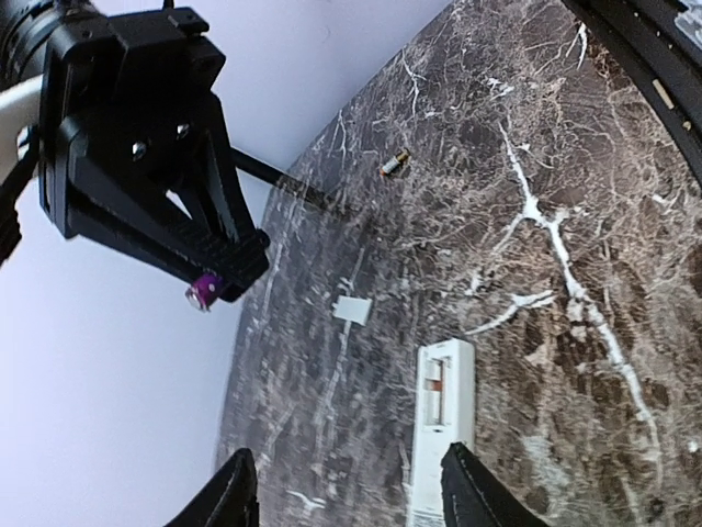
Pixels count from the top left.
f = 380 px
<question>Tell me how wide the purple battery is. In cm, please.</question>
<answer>1.3 cm</answer>
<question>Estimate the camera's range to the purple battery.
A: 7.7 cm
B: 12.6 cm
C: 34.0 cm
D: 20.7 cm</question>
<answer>B: 12.6 cm</answer>
